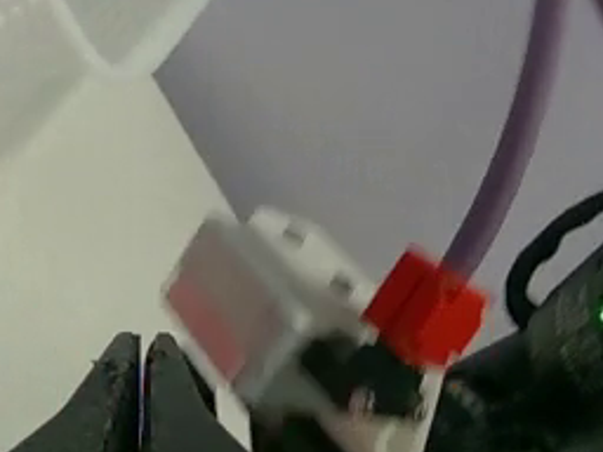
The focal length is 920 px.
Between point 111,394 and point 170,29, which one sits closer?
point 111,394

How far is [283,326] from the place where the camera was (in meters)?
0.197

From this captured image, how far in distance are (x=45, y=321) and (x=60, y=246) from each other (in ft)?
0.191

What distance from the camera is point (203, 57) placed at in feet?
2.536

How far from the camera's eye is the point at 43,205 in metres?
0.552

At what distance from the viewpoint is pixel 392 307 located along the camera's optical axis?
0.691 ft

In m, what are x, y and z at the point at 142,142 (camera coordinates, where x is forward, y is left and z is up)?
(0.699, 0.123, 0.064)

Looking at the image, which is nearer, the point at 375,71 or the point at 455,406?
the point at 455,406

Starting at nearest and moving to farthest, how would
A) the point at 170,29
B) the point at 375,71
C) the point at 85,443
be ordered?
the point at 85,443, the point at 170,29, the point at 375,71

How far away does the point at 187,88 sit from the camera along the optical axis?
2.590 ft

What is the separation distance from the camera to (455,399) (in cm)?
28.5

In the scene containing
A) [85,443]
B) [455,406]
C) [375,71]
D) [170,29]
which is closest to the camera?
[85,443]

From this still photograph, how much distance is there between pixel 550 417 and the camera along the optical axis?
26.9 centimetres

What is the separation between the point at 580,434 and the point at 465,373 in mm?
44

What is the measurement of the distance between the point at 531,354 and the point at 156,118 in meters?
0.508

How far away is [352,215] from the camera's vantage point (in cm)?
85.2

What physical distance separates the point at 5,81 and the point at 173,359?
464 millimetres

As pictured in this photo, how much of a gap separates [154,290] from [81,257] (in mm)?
85

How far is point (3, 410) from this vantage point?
1.510ft

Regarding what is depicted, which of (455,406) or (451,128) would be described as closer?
(455,406)

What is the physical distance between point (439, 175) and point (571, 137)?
11.1 cm

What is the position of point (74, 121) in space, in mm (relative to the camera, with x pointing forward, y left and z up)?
(616, 156, 72)

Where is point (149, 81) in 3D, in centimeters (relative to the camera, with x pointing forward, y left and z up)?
(74.7, 12.6, 11.9)
